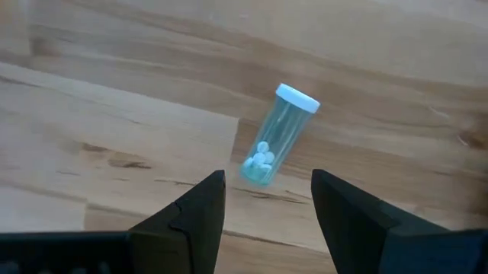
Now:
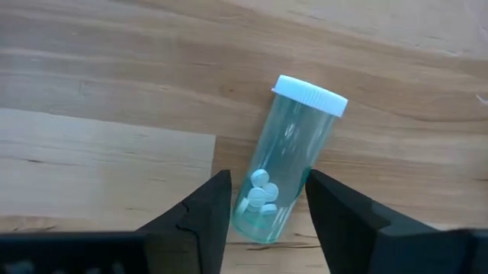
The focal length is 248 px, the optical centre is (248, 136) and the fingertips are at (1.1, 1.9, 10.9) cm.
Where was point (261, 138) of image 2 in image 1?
[264, 122]
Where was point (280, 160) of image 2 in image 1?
[275, 138]
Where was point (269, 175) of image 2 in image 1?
[268, 146]
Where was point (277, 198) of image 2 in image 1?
[272, 161]
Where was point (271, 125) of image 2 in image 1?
[271, 115]
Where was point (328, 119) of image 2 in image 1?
[305, 115]
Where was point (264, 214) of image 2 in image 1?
[262, 169]
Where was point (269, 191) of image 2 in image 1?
[268, 156]
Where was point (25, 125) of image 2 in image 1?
[133, 102]
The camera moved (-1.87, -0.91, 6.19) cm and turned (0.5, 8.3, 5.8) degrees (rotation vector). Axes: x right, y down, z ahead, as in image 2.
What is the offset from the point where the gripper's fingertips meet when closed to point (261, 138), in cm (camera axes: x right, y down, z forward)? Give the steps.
Match in image 1: (264, 122)
Lens distortion: small
Corrected for the turn = (264, 122) rotated by (-0.5, -8.3, -5.8) degrees = (227, 124)
Shift in x = 227 - 261 = -34 px
Pixels from centre = 227 - 248 = -21 px
Depth = (focal length × move right - pixels from centre × move ahead) / shift = (248 × (-1.87) - (-21) × 6.19) / (-34) = (-463.76 - (-129.99)) / (-34) = -333.77 / (-34) = 9.8 cm
Right of the camera = (x - centre x) × depth / focal length = (261 - 248) × 9.8 / 248 = 0.5 cm
Down from the camera = (y - centre y) × depth / focal length = (138 - 136) × 9.8 / 248 = 0.1 cm
From the fingertips = (right, down, depth) - fingertips = (0.5, 0.1, 9.8) - (1.1, 1.9, 10.9) = (-0.6, -1.8, -1.1) cm
Between the fingers? no
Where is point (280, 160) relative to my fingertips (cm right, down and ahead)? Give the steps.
Match in image 1: (275, 138)
Lens distortion: small
Corrected for the turn = (275, 138) rotated by (-0.5, -8.3, -5.8) degrees = (239, 139)
Shift in x = 239 - 280 = -41 px
Pixels from centre = 239 - 248 = -9 px
Depth = (focal length × move right - pixels from centre × move ahead) / shift = (248 × (-1.87) - (-9) × 6.19) / (-41) = (-463.76 - (-55.71)) / (-41) = -408.05 / (-41) = 10.0 cm
Right of the camera = (x - centre x) × depth / focal length = (280 - 248) × 10.0 / 248 = 1.3 cm
Down from the camera = (y - centre y) × depth / focal length = (160 - 136) × 10.0 / 248 = 1.0 cm
From the fingertips = (right, down, depth) - fingertips = (1.3, 1.0, 10.0) - (1.1, 1.9, 10.9) = (0.2, -0.9, -0.9) cm
Between the fingers? maybe
